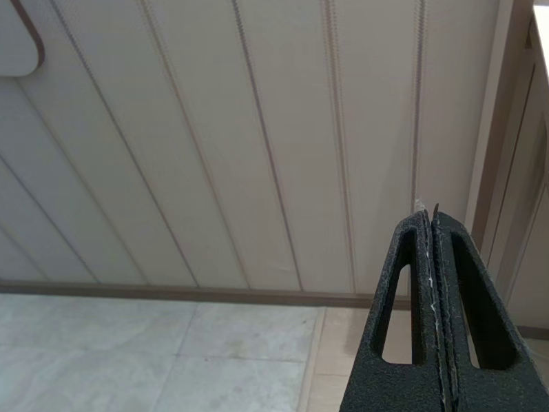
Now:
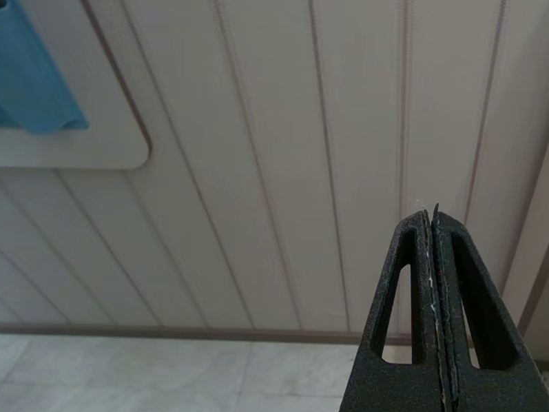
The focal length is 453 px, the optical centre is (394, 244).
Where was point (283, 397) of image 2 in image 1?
[224, 359]
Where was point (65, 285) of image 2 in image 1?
out of view
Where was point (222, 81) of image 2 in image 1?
out of view
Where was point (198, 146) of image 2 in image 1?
[96, 46]
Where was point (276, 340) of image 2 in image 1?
[223, 300]
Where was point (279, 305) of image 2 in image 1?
[221, 257]
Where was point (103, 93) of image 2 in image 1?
out of view
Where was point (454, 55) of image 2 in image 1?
out of view
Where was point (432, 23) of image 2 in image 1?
out of view
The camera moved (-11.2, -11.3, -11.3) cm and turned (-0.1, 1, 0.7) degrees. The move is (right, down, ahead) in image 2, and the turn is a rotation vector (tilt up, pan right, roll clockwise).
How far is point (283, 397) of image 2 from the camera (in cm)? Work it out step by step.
In image 1: (224, 359)
Lens distortion: small
Corrected for the turn = (224, 359) rotated by (0.1, -1, -0.7) degrees = (216, 361)
Shift in x = 216 - 283 = -67 px
Pixels from centre = 216 - 394 = -178 px
Depth = (focal length · move right - pixels from centre · move ahead) / shift = (453 · (-11.2) - (-178) · (-11.3)) / (-67) = (-5073.6 - 2011.4) / (-67) = -7085 / (-67) = 105.7 cm
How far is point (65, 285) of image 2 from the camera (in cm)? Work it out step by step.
In image 1: out of view, so can't triangulate
Depth by eye ≈ 102.9 cm
